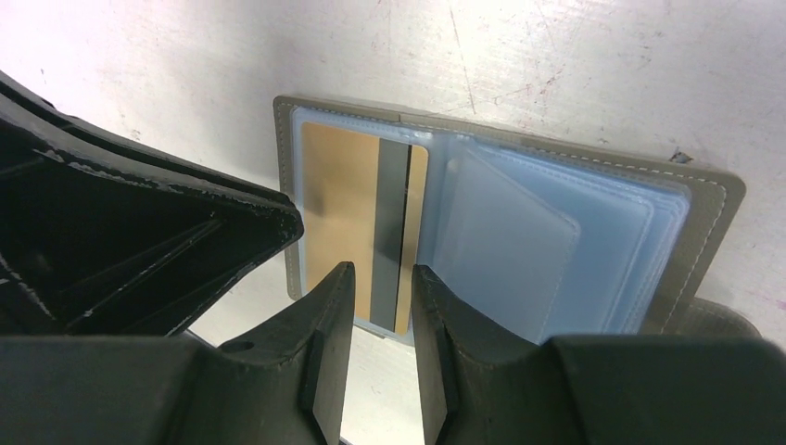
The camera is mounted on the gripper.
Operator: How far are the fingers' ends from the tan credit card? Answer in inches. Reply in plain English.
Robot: The distance separating the tan credit card from the fingertips is 1.5 inches.
